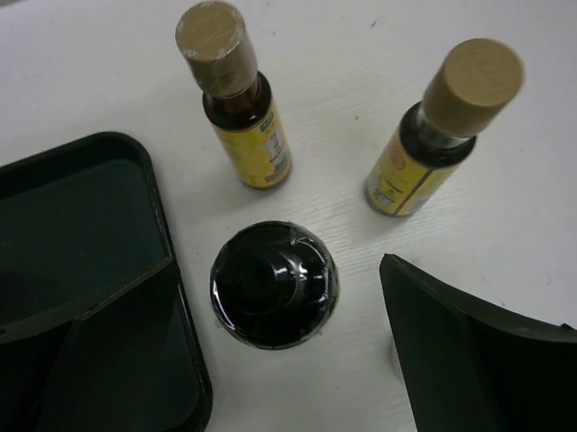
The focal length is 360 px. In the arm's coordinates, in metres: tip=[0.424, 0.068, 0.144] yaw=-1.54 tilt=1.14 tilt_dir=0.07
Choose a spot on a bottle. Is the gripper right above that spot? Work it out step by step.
Bottle: at (213, 42)
Where the gripper would land: (278, 265)
Error right in the image ≈ -0.020 m
Error up in the image ≈ 0.081 m
Image right, in the arm's axes = (cos(yaw), sin(yaw)) = (cos(-1.54), sin(-1.54)) = (0.031, -1.000)
Image up, in the arm's axes = (-sin(yaw), cos(yaw)) = (1.000, 0.031)
Move = error right × image right + error up × image up = -0.020 × (0.031, -1.000) + 0.081 × (1.000, 0.031) = (0.080, 0.023) m
Goal = tip + move = (0.424, 0.068) + (0.080, 0.023) = (0.504, 0.091) m
Length of the move = √(0.080² + 0.023²) = 0.083 m
Lined up (within 0.02 m)? 0.083 ≥ 0.02, so no
